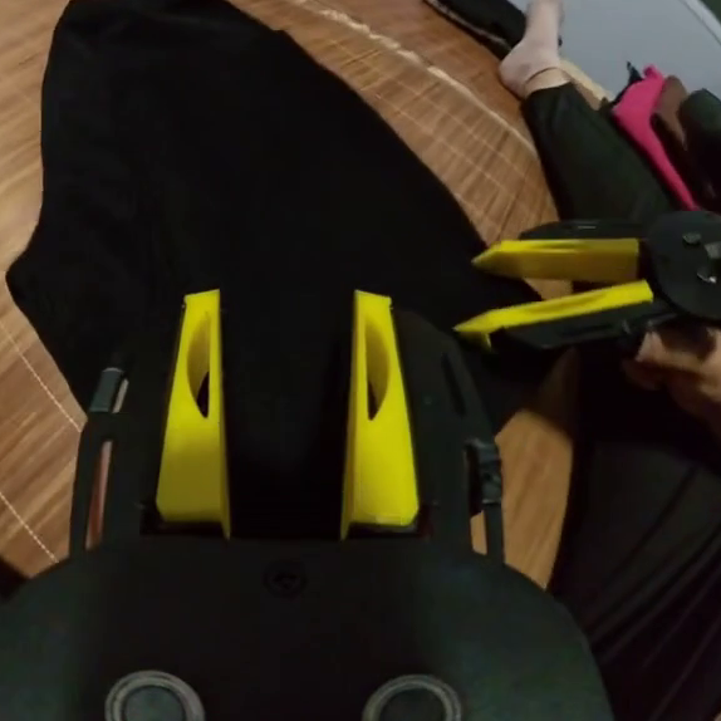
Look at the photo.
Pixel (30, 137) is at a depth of 20 cm.
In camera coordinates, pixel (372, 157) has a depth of 31 cm.
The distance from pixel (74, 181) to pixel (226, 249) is 15 cm.
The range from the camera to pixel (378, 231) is 30 cm.
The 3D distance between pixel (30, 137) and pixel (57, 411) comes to 29 cm.
